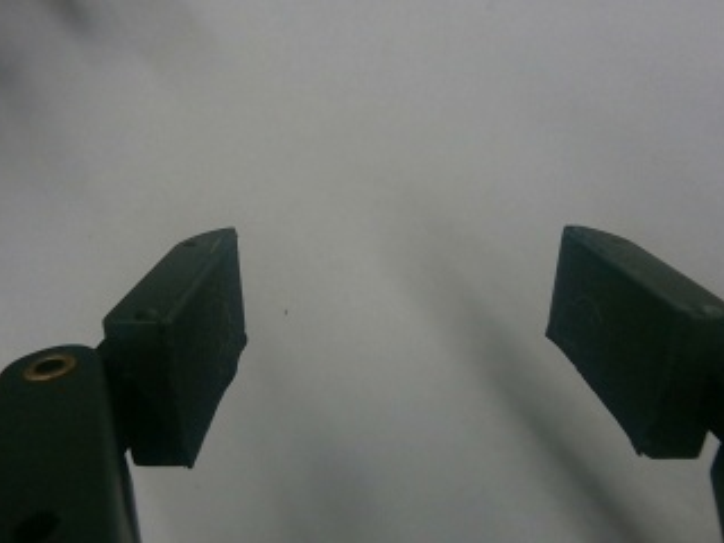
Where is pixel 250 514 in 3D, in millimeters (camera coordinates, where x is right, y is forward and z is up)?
(-34, 147, -73)

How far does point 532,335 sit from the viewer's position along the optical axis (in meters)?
0.143

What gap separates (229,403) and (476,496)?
0.267ft

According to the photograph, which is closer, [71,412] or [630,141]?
[71,412]

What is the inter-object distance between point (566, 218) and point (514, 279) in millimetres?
25

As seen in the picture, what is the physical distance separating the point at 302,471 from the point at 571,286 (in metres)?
0.097

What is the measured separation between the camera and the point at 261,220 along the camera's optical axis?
18.2cm

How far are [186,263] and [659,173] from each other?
0.457 ft

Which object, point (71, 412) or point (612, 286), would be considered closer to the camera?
point (71, 412)

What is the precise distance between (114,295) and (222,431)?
0.237ft

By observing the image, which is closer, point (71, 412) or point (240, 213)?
point (71, 412)

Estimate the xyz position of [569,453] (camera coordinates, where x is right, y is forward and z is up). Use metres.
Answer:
(0.055, 0.130, -0.048)

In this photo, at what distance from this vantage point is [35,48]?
0.255 m

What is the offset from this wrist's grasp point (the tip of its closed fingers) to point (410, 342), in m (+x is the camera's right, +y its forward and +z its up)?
(0.006, 0.039, -0.015)

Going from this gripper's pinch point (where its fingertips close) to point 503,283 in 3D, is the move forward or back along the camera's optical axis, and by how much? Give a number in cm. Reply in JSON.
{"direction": "forward", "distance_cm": 3.7}

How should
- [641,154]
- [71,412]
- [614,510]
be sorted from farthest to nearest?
[641,154] → [614,510] → [71,412]

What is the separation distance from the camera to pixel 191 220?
0.190 metres

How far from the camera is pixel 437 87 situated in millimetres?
181

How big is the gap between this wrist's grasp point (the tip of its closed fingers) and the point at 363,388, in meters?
0.049

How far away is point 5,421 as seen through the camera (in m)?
0.059

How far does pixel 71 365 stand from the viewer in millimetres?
69

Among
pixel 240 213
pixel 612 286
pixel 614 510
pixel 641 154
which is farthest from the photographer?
pixel 240 213

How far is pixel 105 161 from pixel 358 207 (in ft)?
0.396

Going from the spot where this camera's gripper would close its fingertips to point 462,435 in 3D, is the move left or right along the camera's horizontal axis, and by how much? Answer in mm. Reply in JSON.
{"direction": "right", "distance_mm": 19}

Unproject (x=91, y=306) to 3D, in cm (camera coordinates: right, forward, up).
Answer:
(-10.4, 19.0, -1.4)

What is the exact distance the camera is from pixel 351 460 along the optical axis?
14.5 centimetres

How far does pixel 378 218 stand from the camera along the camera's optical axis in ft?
0.554
